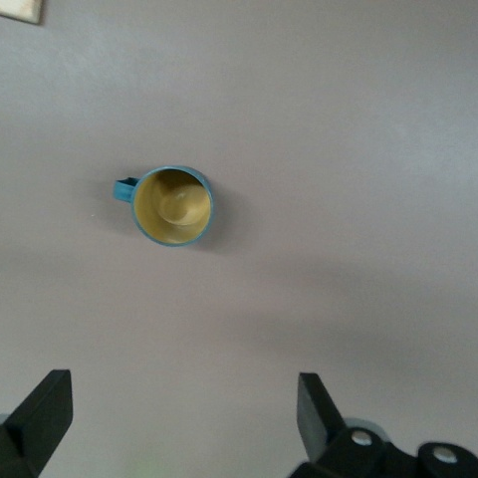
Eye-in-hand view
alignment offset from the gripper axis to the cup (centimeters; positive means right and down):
-4.1, -7.3
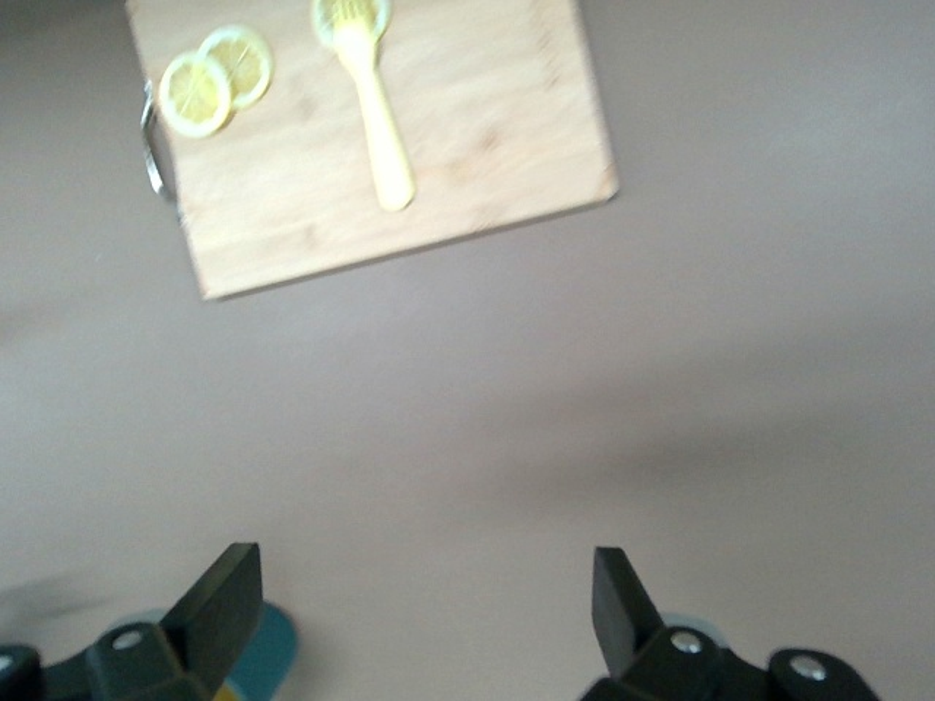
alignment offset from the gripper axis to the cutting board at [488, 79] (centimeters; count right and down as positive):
2.7, -23.6
